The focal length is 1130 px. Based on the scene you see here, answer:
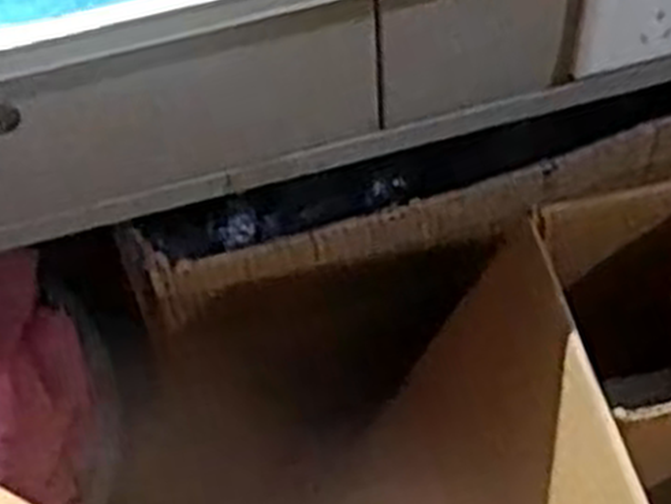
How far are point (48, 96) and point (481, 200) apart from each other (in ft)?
0.925

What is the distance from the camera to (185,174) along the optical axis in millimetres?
580

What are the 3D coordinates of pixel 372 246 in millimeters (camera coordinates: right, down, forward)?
(22, -4, 681)

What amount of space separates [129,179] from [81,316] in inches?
12.97

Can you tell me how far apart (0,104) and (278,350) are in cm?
27.8

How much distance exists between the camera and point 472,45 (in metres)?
0.564

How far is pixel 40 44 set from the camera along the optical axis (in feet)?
1.493

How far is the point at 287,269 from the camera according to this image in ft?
2.220

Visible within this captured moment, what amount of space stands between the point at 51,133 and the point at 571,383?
0.267m

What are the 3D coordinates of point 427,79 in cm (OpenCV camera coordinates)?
(4.7, -8.9, 57.7)

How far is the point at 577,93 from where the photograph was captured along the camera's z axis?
62.2 centimetres

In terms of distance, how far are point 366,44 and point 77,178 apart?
6.33 inches

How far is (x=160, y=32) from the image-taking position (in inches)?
18.23

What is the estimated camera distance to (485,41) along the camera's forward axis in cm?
56.5

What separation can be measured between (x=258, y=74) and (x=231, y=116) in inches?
1.19

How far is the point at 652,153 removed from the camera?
0.712 m

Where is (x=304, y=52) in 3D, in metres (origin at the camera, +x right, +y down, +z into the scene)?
(-0.015, -0.096, 0.532)

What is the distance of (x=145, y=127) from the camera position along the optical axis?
21.40 inches
